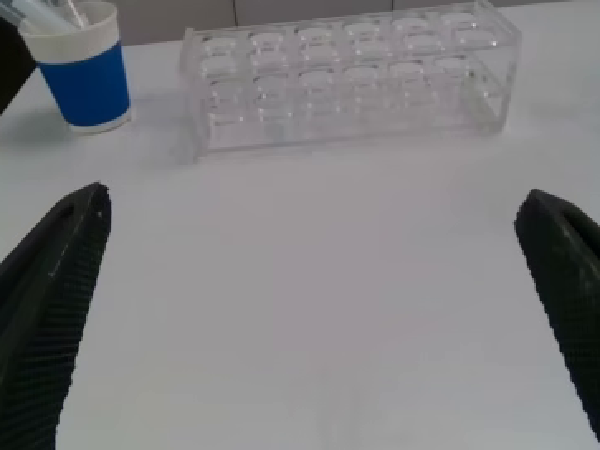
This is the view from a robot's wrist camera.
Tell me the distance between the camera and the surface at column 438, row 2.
The depth is 128.8 centimeters.
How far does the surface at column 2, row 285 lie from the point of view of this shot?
I'd say 8.4 centimeters.
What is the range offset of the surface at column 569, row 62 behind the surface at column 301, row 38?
9.0 centimeters farther.
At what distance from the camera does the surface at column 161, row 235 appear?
I'd say 34.8 centimeters.
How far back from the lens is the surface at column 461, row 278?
Depth: 30.6 centimeters.
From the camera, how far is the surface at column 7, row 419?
Approximately 7.0 centimeters.
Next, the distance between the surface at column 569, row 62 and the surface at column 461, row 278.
approx 30.2 centimeters
